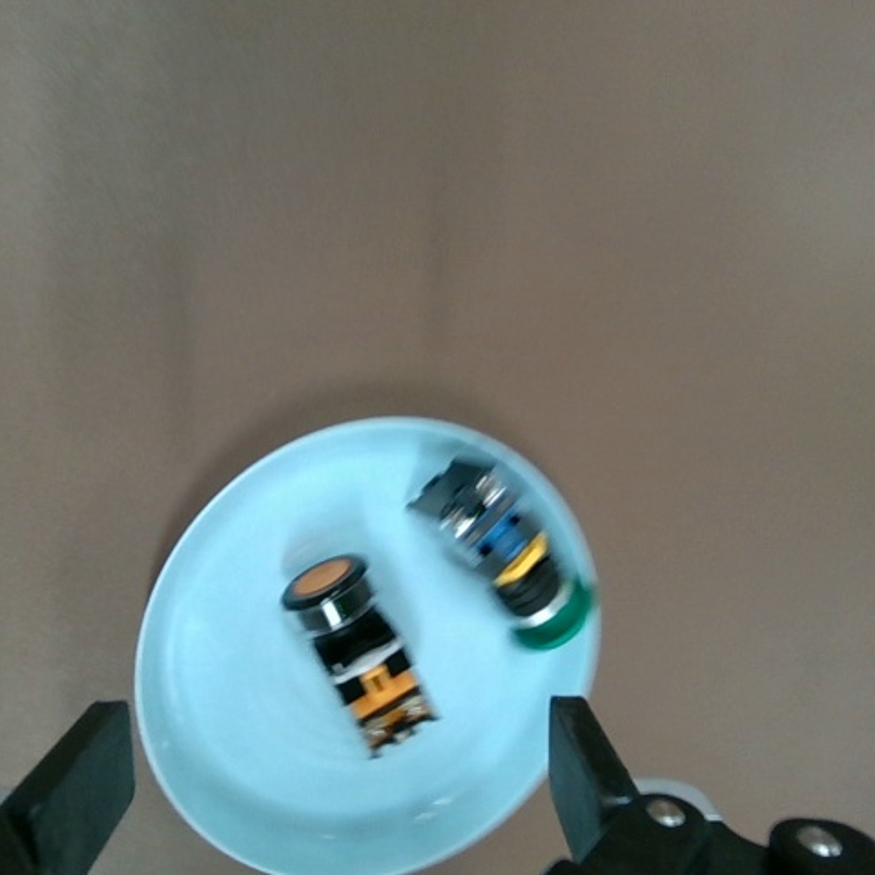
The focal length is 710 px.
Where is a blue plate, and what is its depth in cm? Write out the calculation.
Pixel: (256, 748)
Edge pixels: (139, 646), (597, 646)
Apparent size = 597 − 139 = 458 px
Actual size ≈ 18.3 cm
Distance from the camera = focal length × actual size ÷ apparent size = 710 × 18.3 ÷ 458 = 28.4 cm
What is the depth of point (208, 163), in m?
0.251
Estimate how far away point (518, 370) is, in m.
0.296
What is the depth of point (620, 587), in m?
0.323
